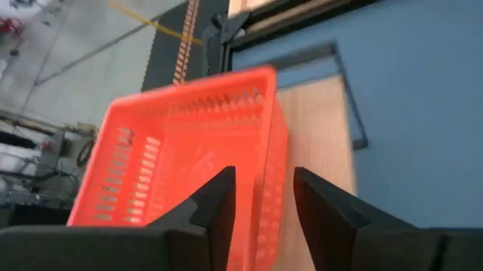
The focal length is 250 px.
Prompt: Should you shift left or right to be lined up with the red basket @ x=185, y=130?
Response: Left.

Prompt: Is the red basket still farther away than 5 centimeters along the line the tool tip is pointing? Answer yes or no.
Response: Yes.

